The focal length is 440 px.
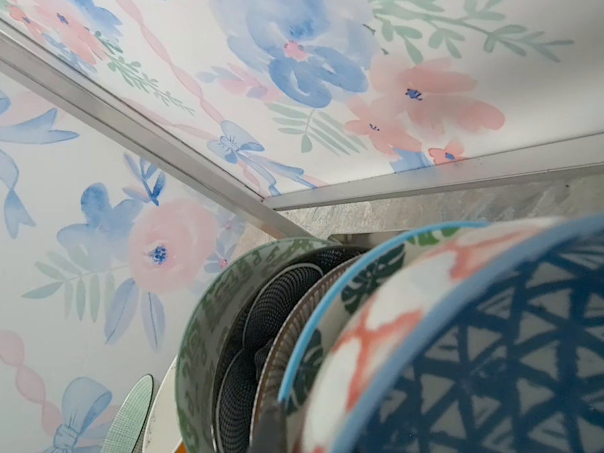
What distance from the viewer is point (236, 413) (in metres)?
0.173

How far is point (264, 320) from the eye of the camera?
7.18 inches

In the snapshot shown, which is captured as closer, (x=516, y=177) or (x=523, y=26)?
(x=523, y=26)

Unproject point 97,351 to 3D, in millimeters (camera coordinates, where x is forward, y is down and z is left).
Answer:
(653, 162, 290)

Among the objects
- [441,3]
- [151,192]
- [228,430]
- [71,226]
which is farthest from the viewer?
[151,192]

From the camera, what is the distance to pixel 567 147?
10.75 inches

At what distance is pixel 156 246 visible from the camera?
27.31 inches

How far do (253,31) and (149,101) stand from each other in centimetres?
29.8

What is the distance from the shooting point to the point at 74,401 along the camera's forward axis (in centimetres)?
63.9

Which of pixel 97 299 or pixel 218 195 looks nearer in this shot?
pixel 218 195

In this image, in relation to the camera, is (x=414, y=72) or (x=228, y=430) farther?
(x=414, y=72)

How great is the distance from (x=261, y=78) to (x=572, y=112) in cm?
25.7

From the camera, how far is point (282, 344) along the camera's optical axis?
146mm

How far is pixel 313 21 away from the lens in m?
0.303

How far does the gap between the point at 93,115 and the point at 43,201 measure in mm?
464

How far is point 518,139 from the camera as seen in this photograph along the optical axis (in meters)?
0.307

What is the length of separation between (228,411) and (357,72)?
9.65 inches

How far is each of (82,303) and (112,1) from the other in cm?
40.2

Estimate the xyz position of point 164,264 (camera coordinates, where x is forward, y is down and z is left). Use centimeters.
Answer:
(69.9, 5.1, 21.4)

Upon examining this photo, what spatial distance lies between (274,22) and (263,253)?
0.626 feet

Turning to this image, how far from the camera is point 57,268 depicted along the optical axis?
628 millimetres

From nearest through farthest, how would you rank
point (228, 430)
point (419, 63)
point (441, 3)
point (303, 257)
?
point (228, 430)
point (303, 257)
point (441, 3)
point (419, 63)

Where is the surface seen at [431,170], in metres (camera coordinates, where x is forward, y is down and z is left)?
(0.388, -0.048, -0.114)
